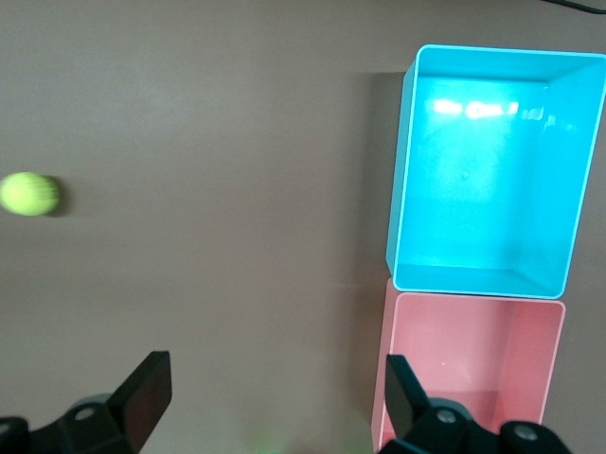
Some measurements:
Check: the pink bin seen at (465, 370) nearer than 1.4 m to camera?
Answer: yes
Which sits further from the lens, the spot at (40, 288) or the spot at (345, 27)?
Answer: the spot at (40, 288)
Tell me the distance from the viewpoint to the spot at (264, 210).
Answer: ~0.589 m
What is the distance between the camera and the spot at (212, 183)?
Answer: ~0.582 m
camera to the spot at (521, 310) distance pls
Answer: ~0.603 m
